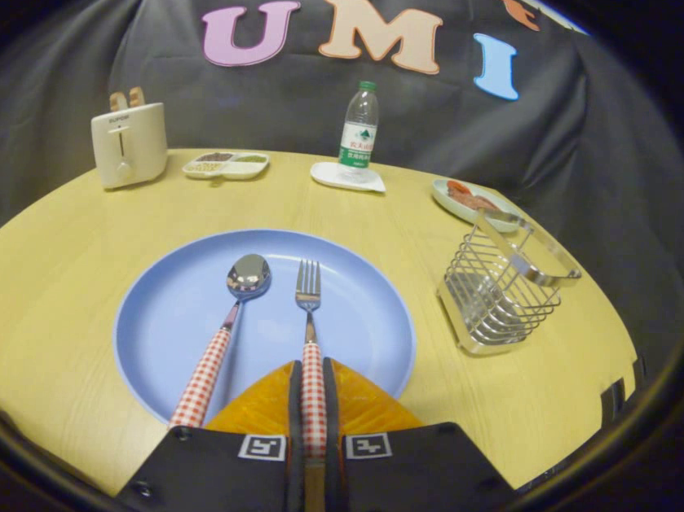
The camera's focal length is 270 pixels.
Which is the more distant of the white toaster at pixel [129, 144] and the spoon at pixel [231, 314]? the white toaster
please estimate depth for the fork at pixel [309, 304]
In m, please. roughly 0.205 meters
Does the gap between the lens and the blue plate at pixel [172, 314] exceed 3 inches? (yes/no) yes
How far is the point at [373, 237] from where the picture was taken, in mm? roughly 337 millimeters
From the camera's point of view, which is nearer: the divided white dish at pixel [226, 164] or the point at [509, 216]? the point at [509, 216]
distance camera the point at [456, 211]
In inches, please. roughly 17.0 inches
